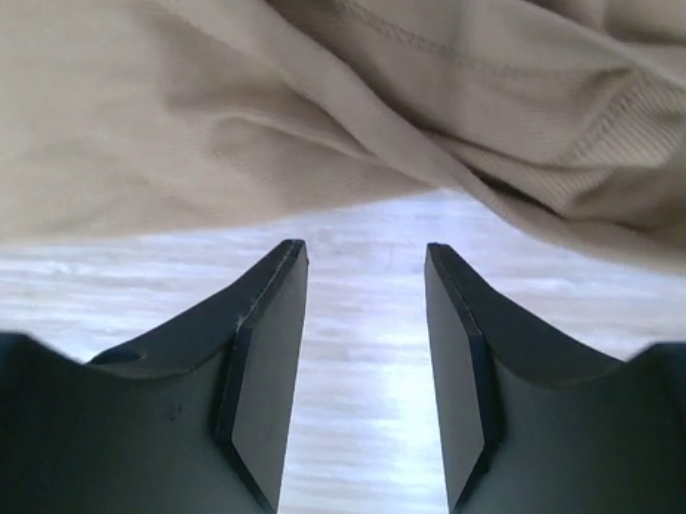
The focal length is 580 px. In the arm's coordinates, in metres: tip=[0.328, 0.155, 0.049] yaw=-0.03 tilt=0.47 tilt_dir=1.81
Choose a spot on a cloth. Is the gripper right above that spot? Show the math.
Cloth: at (160, 31)
Spot straight below the gripper: (377, 203)
Offset right in the picture ≈ -0.062 m
Offset up in the picture ≈ 0.050 m
Picture right, in the arm's axes = (cos(yaw), sin(yaw)) = (cos(-0.03), sin(-0.03)) = (1.000, -0.030)
Picture up, in the arm's axes = (-sin(yaw), cos(yaw)) = (0.030, 1.000)
Move = offset right · picture right + offset up · picture up = -0.062 · (1.000, -0.030) + 0.050 · (0.030, 1.000) = (-0.060, 0.052) m
New position = tip + move = (0.328, 0.155) + (-0.060, 0.052) = (0.268, 0.207) m
Distance to move = √((-0.060)² + 0.052²) = 0.079 m
Lined up (within 0.02 m)? 0.079 ≥ 0.02, so no
